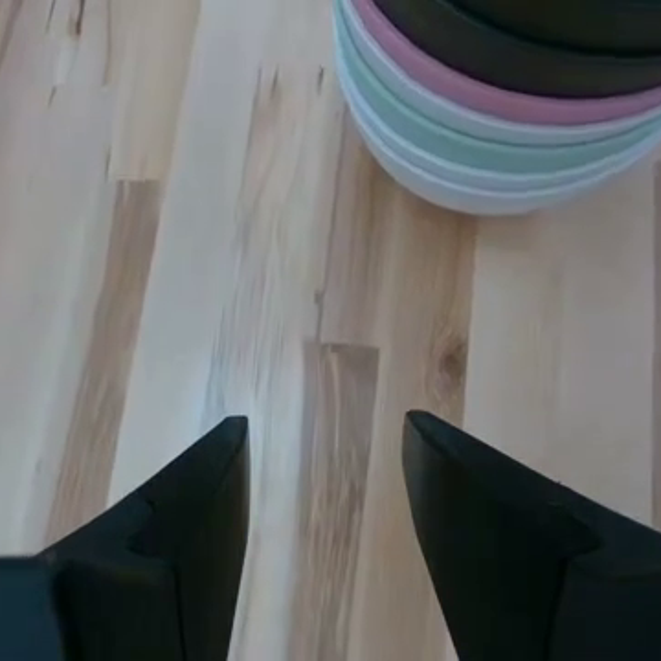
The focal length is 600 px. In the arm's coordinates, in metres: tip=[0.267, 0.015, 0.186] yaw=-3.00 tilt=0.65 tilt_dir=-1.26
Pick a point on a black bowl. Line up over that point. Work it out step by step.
Black bowl: at (522, 65)
Where the gripper would land: (341, 485)
Error right in the image ≈ 0.058 m
Error up in the image ≈ 0.107 m
Image right, in the arm's axes = (cos(yaw), sin(yaw)) = (cos(-3.00), sin(-3.00)) = (-0.990, -0.141)
Image up, in the arm's axes = (-sin(yaw), cos(yaw)) = (0.141, -0.990)
Move = error right · image right + error up · image up = 0.058 · (-0.990, -0.141) + 0.107 · (0.141, -0.990) = (-0.042, -0.114) m
Goal = tip + move = (0.267, 0.015) + (-0.042, -0.114) = (0.225, -0.099) m
Distance to move = √((-0.042)² + (-0.114)²) = 0.121 m
Lined up already (within 0.02 m)? 0.121 ≥ 0.02, so no
